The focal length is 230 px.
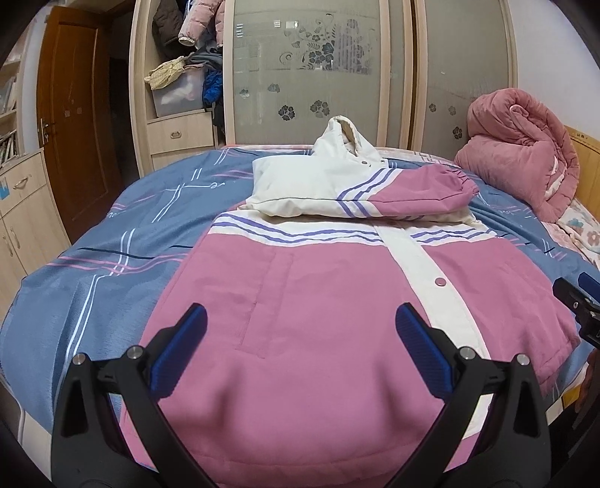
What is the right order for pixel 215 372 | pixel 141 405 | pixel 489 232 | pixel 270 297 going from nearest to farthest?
pixel 141 405, pixel 215 372, pixel 270 297, pixel 489 232

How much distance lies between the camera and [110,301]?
0.628 ft

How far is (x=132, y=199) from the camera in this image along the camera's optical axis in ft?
1.632

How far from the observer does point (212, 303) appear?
194 mm

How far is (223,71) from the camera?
0.860 m

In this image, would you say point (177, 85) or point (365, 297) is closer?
point (365, 297)

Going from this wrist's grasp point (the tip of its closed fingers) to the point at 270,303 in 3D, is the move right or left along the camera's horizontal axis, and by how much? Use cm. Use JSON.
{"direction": "left", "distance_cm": 2.7}

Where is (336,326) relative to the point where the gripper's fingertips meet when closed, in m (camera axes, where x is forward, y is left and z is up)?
(0.054, -0.031, -0.040)

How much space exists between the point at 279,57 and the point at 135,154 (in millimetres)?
950

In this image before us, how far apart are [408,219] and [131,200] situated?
65.5 centimetres

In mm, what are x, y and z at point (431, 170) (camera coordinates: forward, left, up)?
(424, -282, 144)

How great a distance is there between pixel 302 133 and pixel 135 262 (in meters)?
1.004

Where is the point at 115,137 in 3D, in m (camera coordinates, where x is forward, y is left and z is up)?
(1.620, 1.899, 1.034)

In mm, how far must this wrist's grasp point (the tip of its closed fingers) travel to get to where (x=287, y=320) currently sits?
68

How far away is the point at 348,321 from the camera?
0.189m

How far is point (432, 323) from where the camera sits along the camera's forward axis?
18.8 cm

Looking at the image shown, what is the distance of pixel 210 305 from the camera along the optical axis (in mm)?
191

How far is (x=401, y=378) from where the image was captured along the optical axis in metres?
0.143

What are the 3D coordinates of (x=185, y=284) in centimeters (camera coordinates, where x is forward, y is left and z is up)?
(20.7, 11.4, -4.6)

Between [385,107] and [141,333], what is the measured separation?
1256 millimetres

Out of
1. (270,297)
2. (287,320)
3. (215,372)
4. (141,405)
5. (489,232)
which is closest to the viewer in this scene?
(141,405)

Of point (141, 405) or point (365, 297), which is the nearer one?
point (141, 405)

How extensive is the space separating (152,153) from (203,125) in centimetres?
39.0

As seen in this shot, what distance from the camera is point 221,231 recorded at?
292 mm

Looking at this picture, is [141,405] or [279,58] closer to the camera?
[141,405]

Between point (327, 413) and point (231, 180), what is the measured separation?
20.49 inches

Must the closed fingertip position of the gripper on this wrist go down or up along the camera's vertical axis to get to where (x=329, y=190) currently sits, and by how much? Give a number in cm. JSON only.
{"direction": "up", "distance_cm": 11.0}
